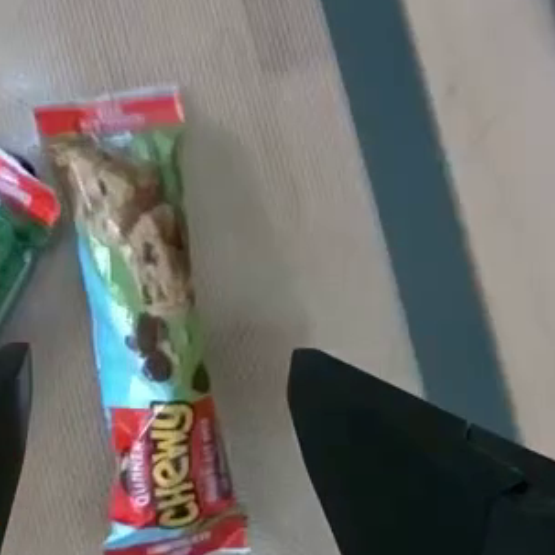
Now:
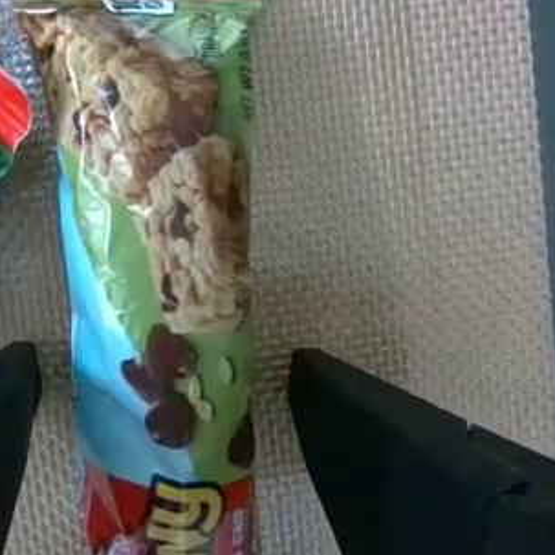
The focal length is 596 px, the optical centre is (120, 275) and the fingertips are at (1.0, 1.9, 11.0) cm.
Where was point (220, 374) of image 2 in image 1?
[182, 338]
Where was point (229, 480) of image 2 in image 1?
[195, 400]
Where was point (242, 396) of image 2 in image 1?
[195, 349]
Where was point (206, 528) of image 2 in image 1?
[185, 429]
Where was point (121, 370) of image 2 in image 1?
[125, 342]
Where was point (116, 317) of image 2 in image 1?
[119, 312]
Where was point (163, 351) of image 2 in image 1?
[147, 327]
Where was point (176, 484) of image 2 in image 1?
[164, 403]
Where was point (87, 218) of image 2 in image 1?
[96, 258]
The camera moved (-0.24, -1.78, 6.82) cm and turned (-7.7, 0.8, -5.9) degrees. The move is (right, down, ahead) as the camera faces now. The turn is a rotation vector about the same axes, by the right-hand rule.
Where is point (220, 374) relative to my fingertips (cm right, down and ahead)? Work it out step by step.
Match in image 1: (182, 338)
Lens distortion: small
Without the rotation = (182, 338) rotated by (7.7, -0.8, 5.9) degrees = (171, 263)
Parallax in y = 263 - 374 = -111 px
Pixels from centre = 263 - 275 = -12 px
Depth = (focal length * move down - pixels from centre * move ahead) / parallax = (596 * (-1.78) - (-12) * 6.82) / (-111) = (-1060.88 - (-81.84)) / (-111) = -979.04 / (-111) = 8.8 cm
Right of the camera = (x - centre x) * depth / focal length = (220 - 120) * 8.8 / 596 = 1.5 cm
Down from the camera = (y - centre y) * depth / focal length = (374 - 275) * 8.8 / 596 = 1.5 cm
From the fingertips = (right, down, depth) - fingertips = (1.5, 1.5, 8.8) - (1.0, 1.9, 11.0) = (0.5, -0.4, -2.2) cm
If I closed now, would that point be between the fingertips? maybe
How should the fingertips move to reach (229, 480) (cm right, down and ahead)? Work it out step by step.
Match in image 1: (195, 400)
Lens distortion: small
Without the rotation = (195, 400) rotated by (7.7, -0.8, 5.9) degrees = (176, 325)
Parallax in y = 325 - 480 = -155 px
Pixels from centre = 325 - 275 = 50 px
Depth = (focal length * move down - pixels from centre * move ahead) / parallax = (596 * (-1.78) - 50 * 6.82) / (-155) = (-1060.88 - 341) / (-155) = -1401.88 / (-155) = 9.0 cm
Right of the camera = (x - centre x) * depth / focal length = (229 - 120) * 9.0 / 596 = 1.6 cm
Down from the camera = (y - centre y) * depth / focal length = (480 - 275) * 9.0 / 596 = 3.1 cm
From the fingertips = (right, down, depth) - fingertips = (1.6, 3.1, 9.0) - (1.0, 1.9, 11.0) = (0.6, 1.2, -2.0) cm
If I closed now, would that point be between the fingertips? yes
